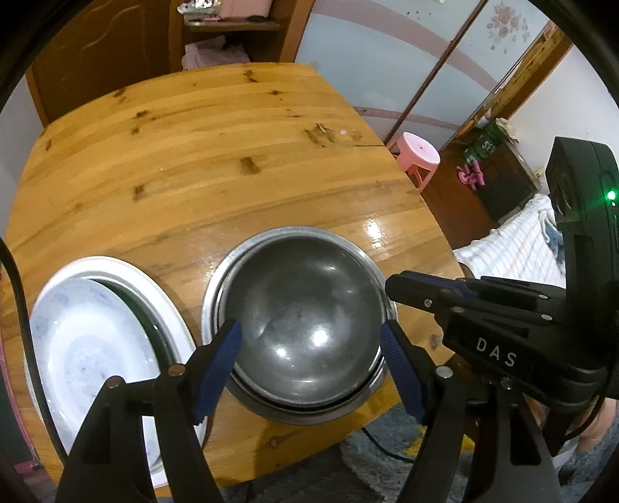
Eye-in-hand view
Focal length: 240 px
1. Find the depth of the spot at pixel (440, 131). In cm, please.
Its depth is about 137.7 cm.
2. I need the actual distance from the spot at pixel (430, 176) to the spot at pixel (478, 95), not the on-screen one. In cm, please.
It comes to 84.9 cm.
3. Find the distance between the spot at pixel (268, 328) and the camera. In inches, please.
5.9 in from the camera.
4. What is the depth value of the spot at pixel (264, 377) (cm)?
13.3 cm.
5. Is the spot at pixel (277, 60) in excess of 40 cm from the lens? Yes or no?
yes
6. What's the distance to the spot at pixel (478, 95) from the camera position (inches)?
Around 40.0 in.
